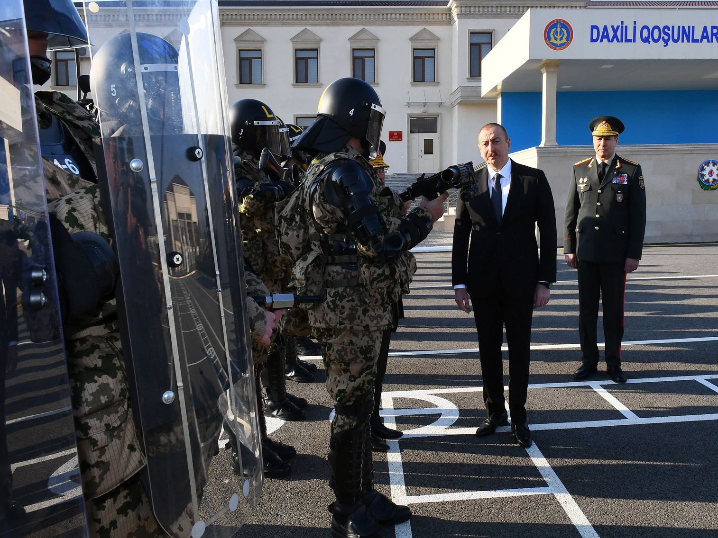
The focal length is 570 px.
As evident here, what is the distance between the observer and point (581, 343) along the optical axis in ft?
16.5

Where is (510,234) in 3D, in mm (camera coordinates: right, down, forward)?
(1005, -227, 3770)

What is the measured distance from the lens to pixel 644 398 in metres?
4.47

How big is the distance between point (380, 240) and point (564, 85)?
19624mm

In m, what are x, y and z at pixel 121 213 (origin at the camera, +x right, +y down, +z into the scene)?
(-0.49, -0.12, 1.19)

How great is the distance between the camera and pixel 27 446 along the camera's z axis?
1.08 metres

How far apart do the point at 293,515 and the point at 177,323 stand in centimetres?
209

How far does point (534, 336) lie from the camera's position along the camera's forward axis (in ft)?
21.2

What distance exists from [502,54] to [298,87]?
14.6 m

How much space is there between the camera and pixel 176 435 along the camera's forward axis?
1.25 m

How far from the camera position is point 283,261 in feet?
14.3

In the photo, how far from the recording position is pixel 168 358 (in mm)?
1229

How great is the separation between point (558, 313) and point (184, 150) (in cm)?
713

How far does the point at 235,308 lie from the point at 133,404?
0.31m

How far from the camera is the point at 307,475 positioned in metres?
3.41

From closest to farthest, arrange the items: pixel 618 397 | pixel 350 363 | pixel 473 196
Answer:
pixel 350 363 < pixel 473 196 < pixel 618 397

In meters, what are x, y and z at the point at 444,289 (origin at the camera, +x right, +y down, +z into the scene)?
(1.49, 0.35, 9.94)

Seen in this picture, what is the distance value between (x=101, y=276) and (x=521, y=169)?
3192mm

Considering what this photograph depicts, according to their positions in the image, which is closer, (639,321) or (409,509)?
(409,509)

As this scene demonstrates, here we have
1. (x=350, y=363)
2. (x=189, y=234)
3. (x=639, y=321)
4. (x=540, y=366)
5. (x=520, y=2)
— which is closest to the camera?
(x=189, y=234)

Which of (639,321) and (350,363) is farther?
(639,321)

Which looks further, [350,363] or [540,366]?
[540,366]

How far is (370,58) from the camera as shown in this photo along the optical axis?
30.8 m
